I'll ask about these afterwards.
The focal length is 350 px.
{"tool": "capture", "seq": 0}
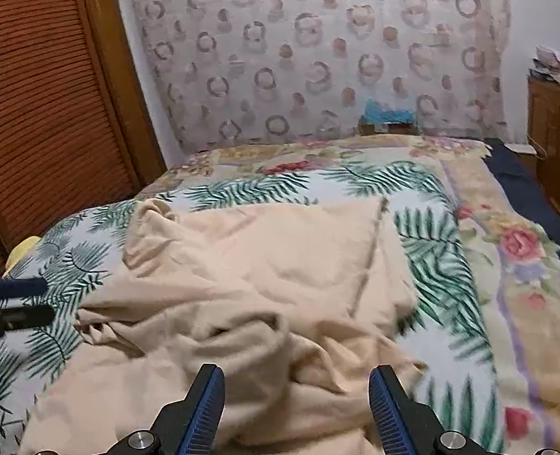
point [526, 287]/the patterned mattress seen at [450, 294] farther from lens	point [526, 287]
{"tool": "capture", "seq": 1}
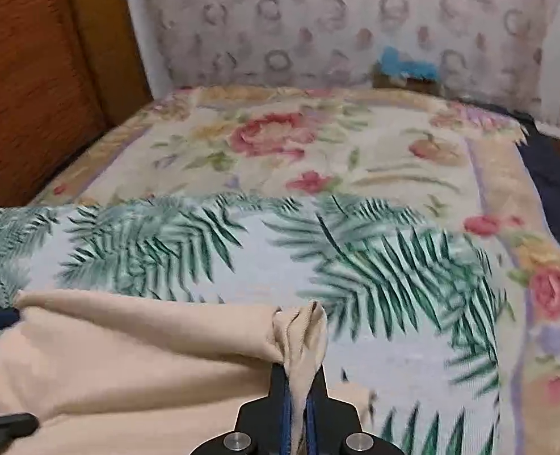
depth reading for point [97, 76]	1144 millimeters
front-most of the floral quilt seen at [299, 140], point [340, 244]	point [340, 244]
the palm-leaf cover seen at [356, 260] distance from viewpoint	192 millimeters
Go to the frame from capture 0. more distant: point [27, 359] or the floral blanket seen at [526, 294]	the floral blanket seen at [526, 294]
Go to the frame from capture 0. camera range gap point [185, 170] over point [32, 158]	502 millimeters
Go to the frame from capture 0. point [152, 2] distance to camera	1889 millimeters
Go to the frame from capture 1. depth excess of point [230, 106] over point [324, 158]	327 millimeters
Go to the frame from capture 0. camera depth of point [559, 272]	590 millimeters
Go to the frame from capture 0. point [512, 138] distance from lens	1740 millimeters
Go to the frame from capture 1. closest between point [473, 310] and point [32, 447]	point [32, 447]
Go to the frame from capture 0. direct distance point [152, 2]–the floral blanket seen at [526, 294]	2436 millimeters
